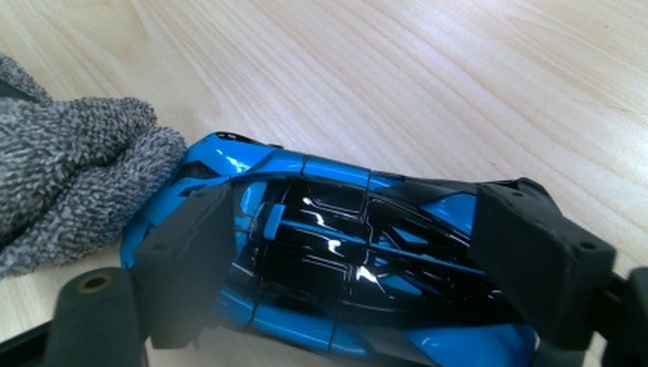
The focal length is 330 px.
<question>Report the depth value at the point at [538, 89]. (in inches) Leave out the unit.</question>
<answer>6.5</answer>
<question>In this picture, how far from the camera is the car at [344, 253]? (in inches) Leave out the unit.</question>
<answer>4.0</answer>
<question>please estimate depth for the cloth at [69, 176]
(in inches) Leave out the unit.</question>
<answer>3.9</answer>
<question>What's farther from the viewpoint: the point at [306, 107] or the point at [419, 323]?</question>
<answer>point at [306, 107]</answer>
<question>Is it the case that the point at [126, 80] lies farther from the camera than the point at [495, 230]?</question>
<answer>Yes</answer>
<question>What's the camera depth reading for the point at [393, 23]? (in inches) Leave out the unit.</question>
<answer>7.4</answer>
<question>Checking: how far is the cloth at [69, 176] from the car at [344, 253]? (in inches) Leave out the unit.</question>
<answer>3.4</answer>
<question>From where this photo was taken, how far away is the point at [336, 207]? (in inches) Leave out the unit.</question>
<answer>4.2</answer>
